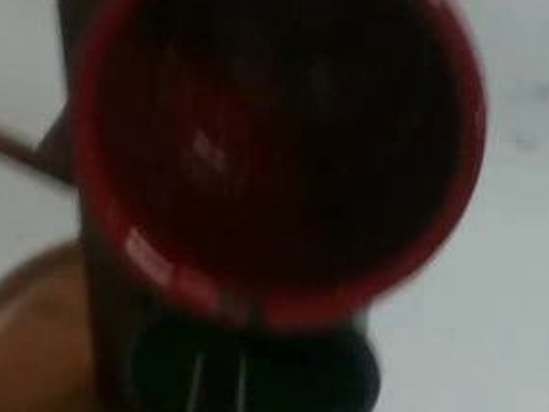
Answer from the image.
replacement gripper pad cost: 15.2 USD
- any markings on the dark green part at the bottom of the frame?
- Yes, there are a couple of thin pale lines running roughly vertically on it.
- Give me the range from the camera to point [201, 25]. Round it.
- 34 cm
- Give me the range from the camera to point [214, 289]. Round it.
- 29 cm
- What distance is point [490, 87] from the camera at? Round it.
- 64 cm
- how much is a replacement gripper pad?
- 15.2 USD
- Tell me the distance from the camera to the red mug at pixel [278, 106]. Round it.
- 36 cm
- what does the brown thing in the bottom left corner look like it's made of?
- It looks like wood, though it's blurry.
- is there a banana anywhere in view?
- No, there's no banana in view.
